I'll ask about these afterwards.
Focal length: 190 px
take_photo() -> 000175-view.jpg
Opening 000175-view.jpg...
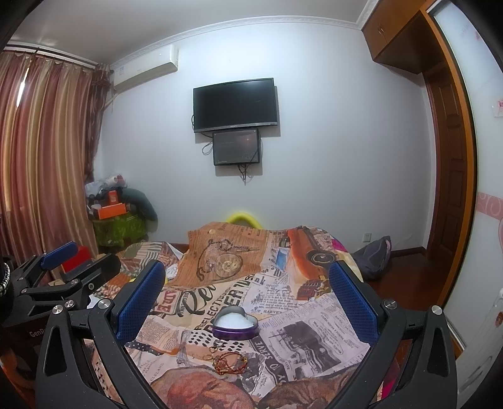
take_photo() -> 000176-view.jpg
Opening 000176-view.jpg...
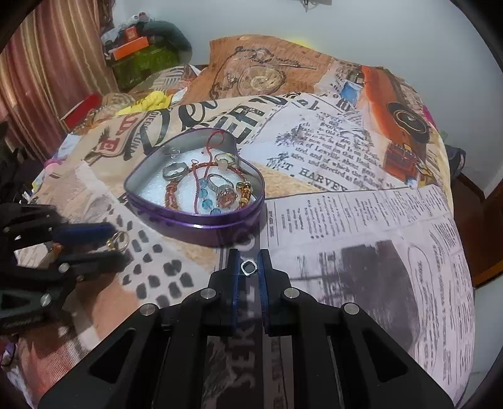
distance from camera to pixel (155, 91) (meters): 0.8
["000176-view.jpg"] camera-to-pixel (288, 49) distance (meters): 0.5
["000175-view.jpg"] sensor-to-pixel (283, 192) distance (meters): 1.6
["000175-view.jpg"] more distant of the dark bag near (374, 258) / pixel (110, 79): pixel (110, 79)
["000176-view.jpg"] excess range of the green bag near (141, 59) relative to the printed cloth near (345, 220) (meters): 0.8
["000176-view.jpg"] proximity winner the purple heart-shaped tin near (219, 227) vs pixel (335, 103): purple heart-shaped tin near (219, 227)
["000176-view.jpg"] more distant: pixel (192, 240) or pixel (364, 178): pixel (364, 178)
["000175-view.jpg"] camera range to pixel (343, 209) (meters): 1.6
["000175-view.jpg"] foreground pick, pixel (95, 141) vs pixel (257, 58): pixel (257, 58)
